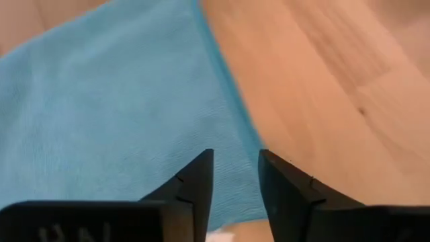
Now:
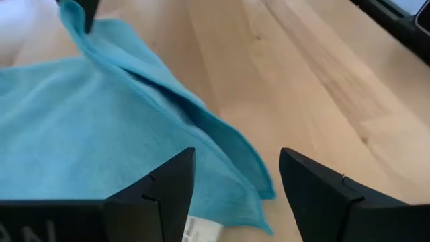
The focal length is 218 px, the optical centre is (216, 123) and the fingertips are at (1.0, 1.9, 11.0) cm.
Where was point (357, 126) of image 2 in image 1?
[352, 92]
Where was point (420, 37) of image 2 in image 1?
out of view
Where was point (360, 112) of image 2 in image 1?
[356, 74]
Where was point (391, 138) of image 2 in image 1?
[390, 103]
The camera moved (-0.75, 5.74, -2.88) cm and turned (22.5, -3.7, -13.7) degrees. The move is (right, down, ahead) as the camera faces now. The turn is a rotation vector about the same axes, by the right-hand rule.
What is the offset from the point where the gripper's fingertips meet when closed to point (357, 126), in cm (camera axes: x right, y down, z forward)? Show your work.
In image 1: (352, 92)
Lens distortion: small
Without the rotation = (352, 92) rotated by (-22.5, 3.7, 13.7) degrees = (374, 218)
Disparity in y = 218 - 126 = 92 px
Pixels from centre = 218 - 123 = 95 px
Depth = (focal length * move down - pixels from centre * move ahead) / disparity = (218 * 5.74 - 95 * (-2.88)) / 92 = (1251.32 - (-273.6)) / 92 = 1524.92 / 92 = 16.6 cm
Right of the camera = (x - centre x) * depth / focal length = (357 - 216) * 16.6 / 218 = 10.7 cm
Down from the camera = (y - centre y) * depth / focal length = (126 - 123) * 16.6 / 218 = 0.2 cm
Offset = (right, down, depth) - fingertips = (10.7, 0.2, 16.6) - (1.0, 1.9, 11.0) = (9.7, -1.7, 5.6) cm
Between the fingers? no
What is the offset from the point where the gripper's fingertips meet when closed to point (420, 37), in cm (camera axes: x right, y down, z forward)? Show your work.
In image 1: out of view, so can't triangulate
Depth ≈ 19.2 cm
Right of the camera = (x - centre x) * depth / focal length = (420 - 216) * 19.2 / 218 = 18.0 cm
Down from the camera = (y - centre y) * depth / focal length = (37 - 123) * 19.2 / 218 = -7.6 cm
Offset = (right, down, depth) - fingertips = (18.0, -7.6, 19.2) - (1.0, 1.9, 11.0) = (17.0, -9.5, 8.2) cm
Between the fingers? no
